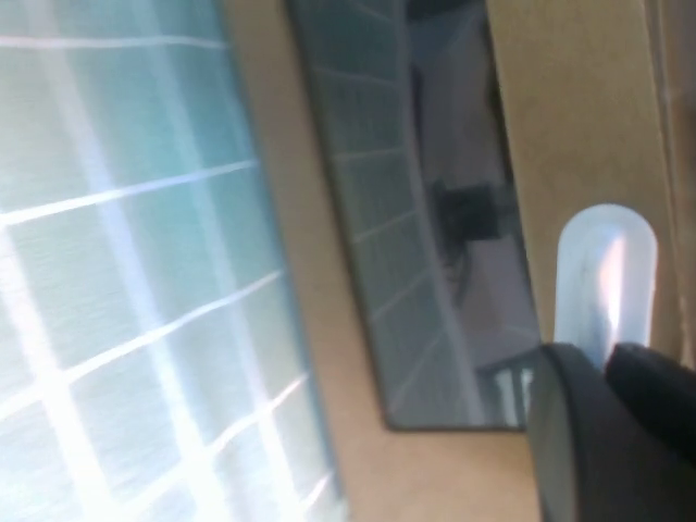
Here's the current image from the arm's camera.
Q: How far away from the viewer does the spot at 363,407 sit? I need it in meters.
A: 0.282
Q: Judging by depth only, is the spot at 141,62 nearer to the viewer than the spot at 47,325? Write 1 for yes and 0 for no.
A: 0
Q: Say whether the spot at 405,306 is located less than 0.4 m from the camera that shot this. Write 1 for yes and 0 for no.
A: 1
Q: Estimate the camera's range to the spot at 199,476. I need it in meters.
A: 0.234
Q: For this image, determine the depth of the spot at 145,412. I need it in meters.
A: 0.217
